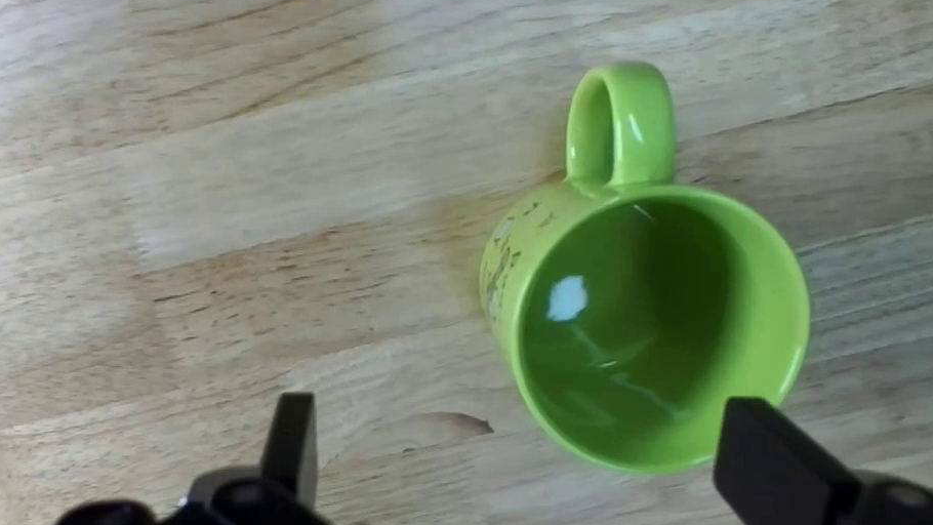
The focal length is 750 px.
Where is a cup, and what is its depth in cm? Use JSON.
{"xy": [647, 294], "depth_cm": 30.0}
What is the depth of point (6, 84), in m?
0.295
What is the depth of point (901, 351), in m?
0.313
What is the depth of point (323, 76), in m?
0.292
